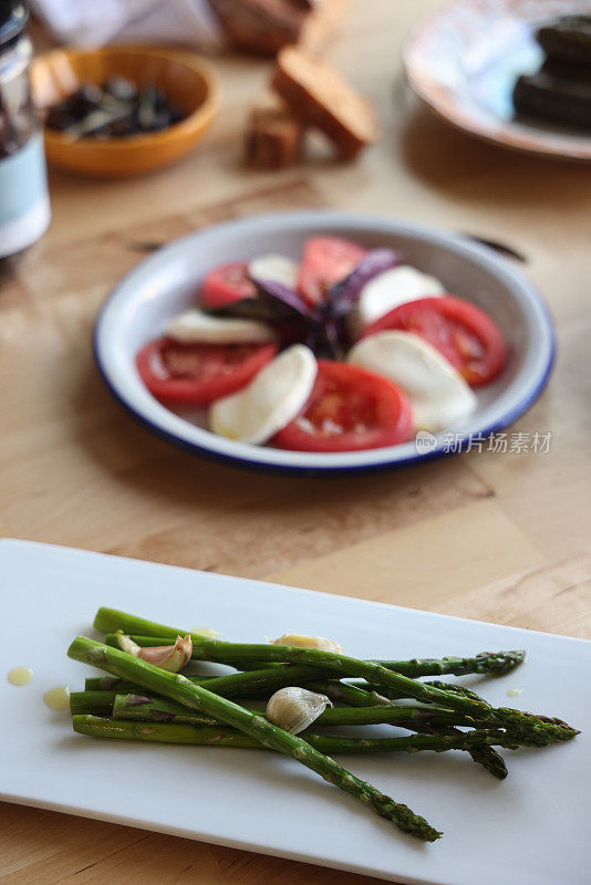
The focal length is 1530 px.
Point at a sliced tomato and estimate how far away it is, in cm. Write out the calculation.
Pixel: (452, 334)
Edges: (394, 308), (505, 360)
Size in the image = sqrt((505 - 394)**2 + (360 - 308)**2) = 123 px
Physical size ~ 6.4 cm
Distance = focal length * physical size / size in the image = 1530 * 6.4 / 123 = 79.6 cm
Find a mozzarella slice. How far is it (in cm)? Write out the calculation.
Pixel: (417, 377)
Edges: (366, 337), (466, 415)
Size in the image = sqrt((466 - 366)**2 + (415 - 337)**2) = 127 px
Physical size ~ 6.3 cm
Distance = focal length * physical size / size in the image = 1530 * 6.3 / 127 = 75.9 cm
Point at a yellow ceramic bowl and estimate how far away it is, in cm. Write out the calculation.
Pixel: (141, 71)
Edges: (41, 106), (218, 102)
Size in the image = sqrt((218 - 41)**2 + (106 - 102)**2) = 177 px
Physical size ~ 11.5 cm
Distance = focal length * physical size / size in the image = 1530 * 11.5 / 177 = 99.4 cm
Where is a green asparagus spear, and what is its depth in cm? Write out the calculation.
Pixel: (343, 668)
Edges: (97, 612), (576, 731)
Size in the image = sqrt((576 - 97)**2 + (731 - 612)**2) = 494 px
Physical size ~ 19.7 cm
Distance = focal length * physical size / size in the image = 1530 * 19.7 / 494 = 61.0 cm
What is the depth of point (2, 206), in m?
0.82
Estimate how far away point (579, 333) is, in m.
0.83
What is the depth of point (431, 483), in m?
0.75
